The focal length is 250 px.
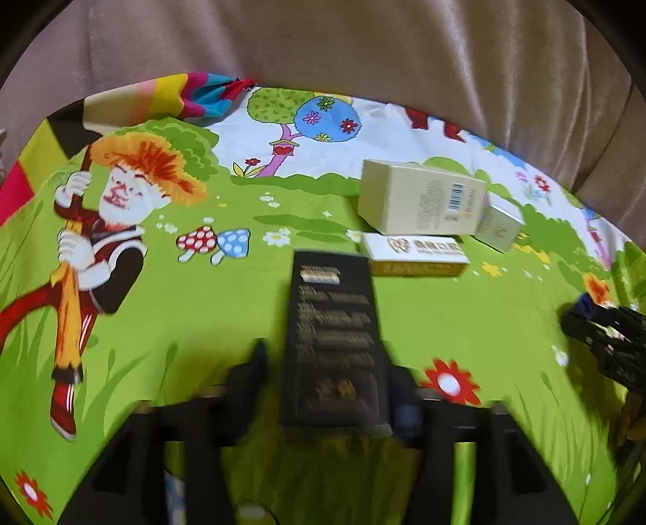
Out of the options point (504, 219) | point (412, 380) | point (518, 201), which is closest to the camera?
point (412, 380)

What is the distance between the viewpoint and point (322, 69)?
27.1 cm

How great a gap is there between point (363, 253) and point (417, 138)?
0.261m

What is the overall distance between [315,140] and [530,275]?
32.0cm

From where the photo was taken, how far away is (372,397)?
0.077 m

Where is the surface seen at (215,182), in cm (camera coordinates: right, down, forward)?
(-10.8, -10.1, 23.3)

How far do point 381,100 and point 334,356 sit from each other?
14.94 inches

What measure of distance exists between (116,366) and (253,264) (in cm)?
11.6

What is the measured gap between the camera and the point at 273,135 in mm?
312

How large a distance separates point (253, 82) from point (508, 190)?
1.426 ft

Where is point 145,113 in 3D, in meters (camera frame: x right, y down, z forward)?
(-0.189, -0.181, 0.178)

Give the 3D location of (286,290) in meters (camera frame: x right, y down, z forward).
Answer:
(-0.020, 0.007, 0.156)

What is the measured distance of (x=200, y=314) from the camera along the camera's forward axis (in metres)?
0.139

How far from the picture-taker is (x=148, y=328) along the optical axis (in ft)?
0.418

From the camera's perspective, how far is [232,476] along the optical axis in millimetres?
83

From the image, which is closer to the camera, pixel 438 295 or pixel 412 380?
pixel 412 380

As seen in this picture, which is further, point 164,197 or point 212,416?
point 164,197

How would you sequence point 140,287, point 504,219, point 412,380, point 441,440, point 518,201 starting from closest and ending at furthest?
1. point 441,440
2. point 412,380
3. point 140,287
4. point 504,219
5. point 518,201

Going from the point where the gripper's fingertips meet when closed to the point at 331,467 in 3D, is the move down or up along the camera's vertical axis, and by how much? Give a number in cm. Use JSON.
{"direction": "down", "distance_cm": 5.2}

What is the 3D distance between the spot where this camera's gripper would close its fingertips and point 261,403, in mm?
43

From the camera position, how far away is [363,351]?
8.8 centimetres

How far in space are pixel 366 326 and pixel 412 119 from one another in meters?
0.354

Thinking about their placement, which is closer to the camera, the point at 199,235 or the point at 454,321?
the point at 454,321

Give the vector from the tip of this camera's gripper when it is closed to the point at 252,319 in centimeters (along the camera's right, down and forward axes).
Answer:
(-3.8, -1.1, 0.9)

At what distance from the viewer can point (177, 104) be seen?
206 millimetres

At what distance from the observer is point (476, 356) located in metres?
0.131

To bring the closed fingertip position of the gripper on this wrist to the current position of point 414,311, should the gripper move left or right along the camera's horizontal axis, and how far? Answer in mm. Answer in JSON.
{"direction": "right", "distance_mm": 62}
